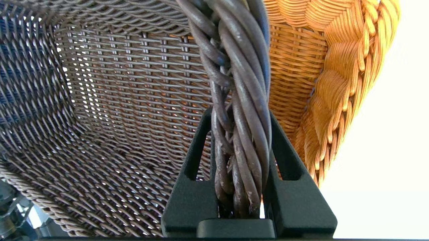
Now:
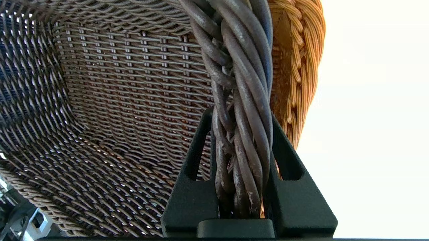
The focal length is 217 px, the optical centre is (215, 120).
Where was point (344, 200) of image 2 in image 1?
[359, 202]
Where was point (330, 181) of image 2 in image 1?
[347, 182]
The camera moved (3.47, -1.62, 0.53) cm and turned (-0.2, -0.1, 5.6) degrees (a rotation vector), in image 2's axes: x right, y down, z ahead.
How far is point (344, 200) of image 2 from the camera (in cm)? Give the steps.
In image 1: (359, 202)
Lens distortion: small
Without the rotation = (359, 202) rotated by (0.2, 0.1, -5.6) degrees = (367, 187)
Disparity in x = 367 − 344 = 23 px
Pixels from centre = 367 − 215 = 152 px
Depth = (focal length × move right − pixels from centre × move ahead) ÷ disparity = (217 × 3.47 − 152 × 0.53) ÷ 23 = (752.99 − 80.56) ÷ 23 = 672.43 ÷ 23 = 29.2 cm
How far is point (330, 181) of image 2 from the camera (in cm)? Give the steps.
In image 1: (347, 182)
Lens distortion: small
Without the rotation = (347, 182) rotated by (0.2, 0.1, -5.6) degrees = (353, 168)
Disparity in x = 353 − 330 = 23 px
Pixels from centre = 353 − 215 = 138 px
Depth = (focal length × move right − pixels from centre × move ahead) ÷ disparity = (217 × 3.47 − 138 × 0.53) ÷ 23 = (752.99 − 73.14) ÷ 23 = 679.85 ÷ 23 = 29.6 cm
